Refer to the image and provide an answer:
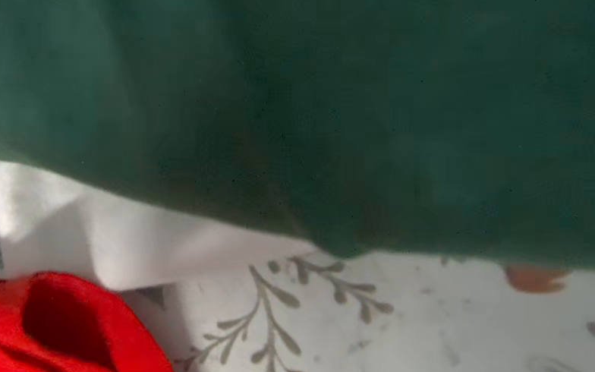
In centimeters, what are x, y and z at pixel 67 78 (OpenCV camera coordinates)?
(-3.6, -1.6, 7.5)

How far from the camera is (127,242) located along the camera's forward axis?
0.395ft

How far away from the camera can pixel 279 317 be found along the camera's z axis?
140 mm

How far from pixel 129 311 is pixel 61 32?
0.254 ft

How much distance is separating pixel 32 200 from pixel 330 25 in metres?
0.10

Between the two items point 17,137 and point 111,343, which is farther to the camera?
point 111,343

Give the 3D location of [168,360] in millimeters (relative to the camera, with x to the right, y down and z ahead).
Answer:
(-34, 44, 132)

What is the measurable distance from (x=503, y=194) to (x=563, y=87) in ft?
0.04

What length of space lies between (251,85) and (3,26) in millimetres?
43

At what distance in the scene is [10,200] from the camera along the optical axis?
0.13m

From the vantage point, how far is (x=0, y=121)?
0.264 feet

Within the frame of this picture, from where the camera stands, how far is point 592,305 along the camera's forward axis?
0.430 ft

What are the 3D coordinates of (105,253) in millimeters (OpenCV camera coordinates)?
(-48, 16, 123)

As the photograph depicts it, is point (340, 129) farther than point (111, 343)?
No

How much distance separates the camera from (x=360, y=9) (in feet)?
0.23

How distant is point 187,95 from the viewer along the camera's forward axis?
0.241 ft

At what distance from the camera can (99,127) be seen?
0.08m

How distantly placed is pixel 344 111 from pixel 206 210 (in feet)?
0.10

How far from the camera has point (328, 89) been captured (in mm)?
71

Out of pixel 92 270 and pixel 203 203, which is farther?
pixel 92 270
